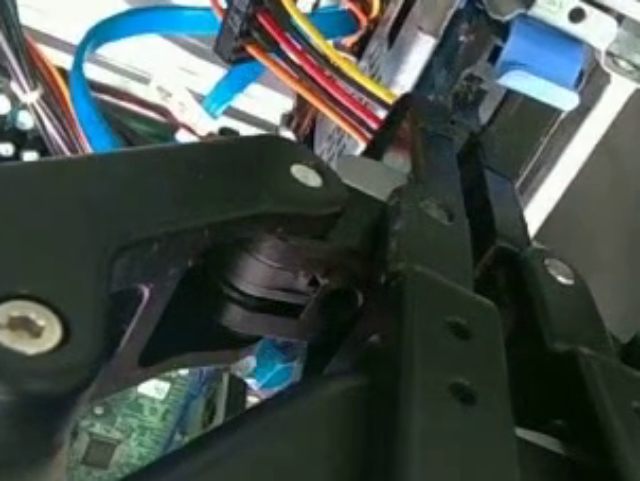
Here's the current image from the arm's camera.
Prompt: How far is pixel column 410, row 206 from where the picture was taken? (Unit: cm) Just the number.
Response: 11.6

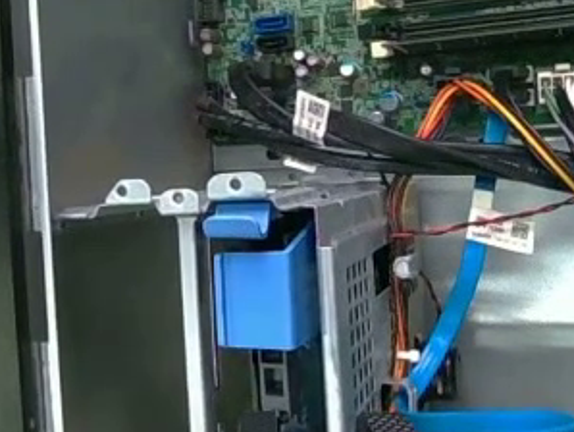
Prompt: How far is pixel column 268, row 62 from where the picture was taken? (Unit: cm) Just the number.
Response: 31.9

